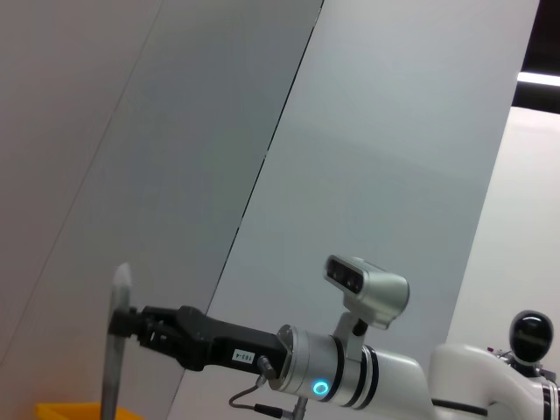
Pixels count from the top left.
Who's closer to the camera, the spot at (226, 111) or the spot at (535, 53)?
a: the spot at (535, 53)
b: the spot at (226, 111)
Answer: b
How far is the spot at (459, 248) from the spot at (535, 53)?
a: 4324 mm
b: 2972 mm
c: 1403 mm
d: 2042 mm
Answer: b
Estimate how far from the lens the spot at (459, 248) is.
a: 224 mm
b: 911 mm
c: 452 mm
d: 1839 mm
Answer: b
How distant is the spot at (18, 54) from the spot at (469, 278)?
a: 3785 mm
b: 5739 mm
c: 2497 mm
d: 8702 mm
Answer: c
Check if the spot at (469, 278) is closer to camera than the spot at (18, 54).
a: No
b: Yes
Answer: a
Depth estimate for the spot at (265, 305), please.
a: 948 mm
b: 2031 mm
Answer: a
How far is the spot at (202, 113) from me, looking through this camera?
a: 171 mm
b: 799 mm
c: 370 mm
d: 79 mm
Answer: b
